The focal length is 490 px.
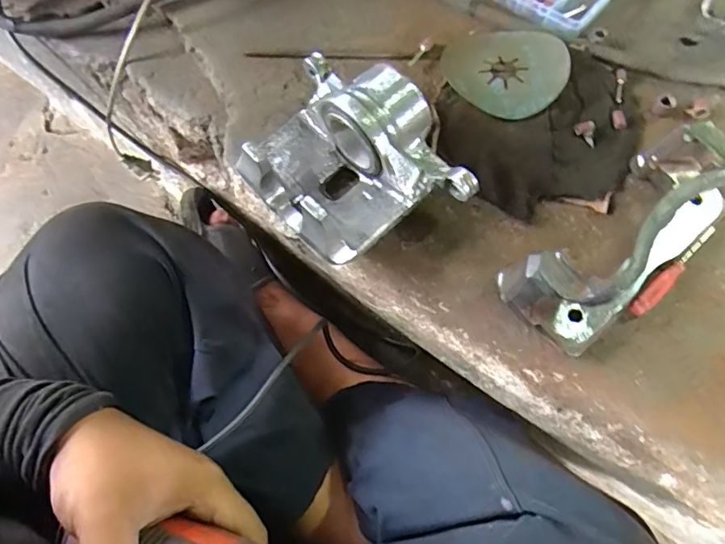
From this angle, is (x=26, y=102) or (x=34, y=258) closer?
(x=34, y=258)

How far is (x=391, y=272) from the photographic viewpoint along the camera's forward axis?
1.254 ft

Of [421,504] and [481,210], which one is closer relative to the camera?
[421,504]

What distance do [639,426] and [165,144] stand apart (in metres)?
0.51

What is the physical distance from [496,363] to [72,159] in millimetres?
675

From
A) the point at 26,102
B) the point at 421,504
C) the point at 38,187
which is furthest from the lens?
the point at 26,102

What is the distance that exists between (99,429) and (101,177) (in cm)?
55.2

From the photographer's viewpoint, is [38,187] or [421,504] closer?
[421,504]

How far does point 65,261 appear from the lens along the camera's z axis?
369mm

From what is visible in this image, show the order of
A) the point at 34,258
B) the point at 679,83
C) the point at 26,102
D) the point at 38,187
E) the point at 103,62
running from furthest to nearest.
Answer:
the point at 26,102
the point at 38,187
the point at 103,62
the point at 679,83
the point at 34,258

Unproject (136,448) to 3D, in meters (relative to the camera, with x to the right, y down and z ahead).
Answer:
(-0.119, 0.093, 0.258)

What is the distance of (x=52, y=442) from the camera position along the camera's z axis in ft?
0.84

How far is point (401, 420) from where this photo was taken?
0.40m

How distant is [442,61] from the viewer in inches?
17.85

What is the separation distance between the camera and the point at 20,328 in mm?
353

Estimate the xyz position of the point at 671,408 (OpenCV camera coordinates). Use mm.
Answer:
(205, 91, 326)

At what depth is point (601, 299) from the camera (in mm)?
293

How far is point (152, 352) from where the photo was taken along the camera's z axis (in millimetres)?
364

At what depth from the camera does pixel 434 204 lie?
0.39 m

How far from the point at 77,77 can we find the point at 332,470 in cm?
48.3

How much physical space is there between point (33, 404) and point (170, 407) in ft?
0.38

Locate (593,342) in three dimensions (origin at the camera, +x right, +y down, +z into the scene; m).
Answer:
(0.161, 0.049, 0.341)

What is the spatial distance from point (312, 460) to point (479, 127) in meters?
0.32
